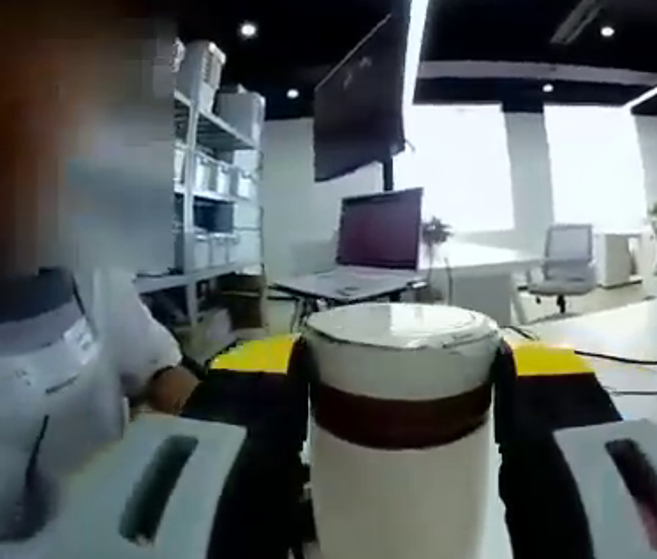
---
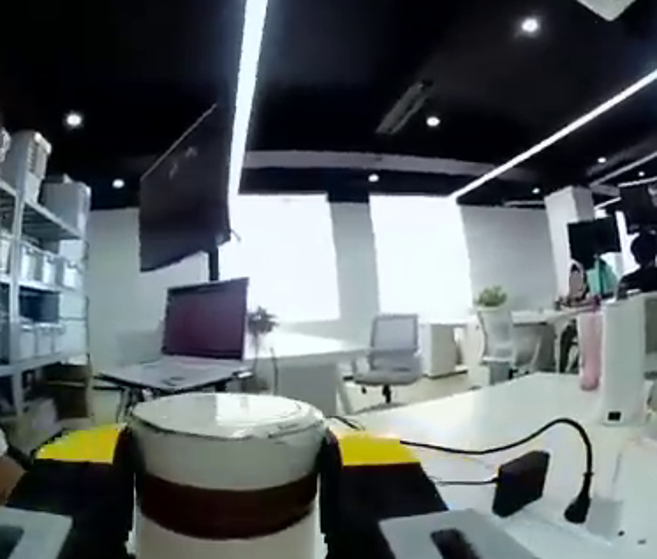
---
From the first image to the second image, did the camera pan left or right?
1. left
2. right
2
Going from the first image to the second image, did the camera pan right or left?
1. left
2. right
2
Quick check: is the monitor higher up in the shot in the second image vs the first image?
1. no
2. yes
1
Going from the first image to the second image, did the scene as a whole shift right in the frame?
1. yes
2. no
2
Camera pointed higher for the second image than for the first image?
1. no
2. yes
2
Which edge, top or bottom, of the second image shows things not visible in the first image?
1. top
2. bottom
1
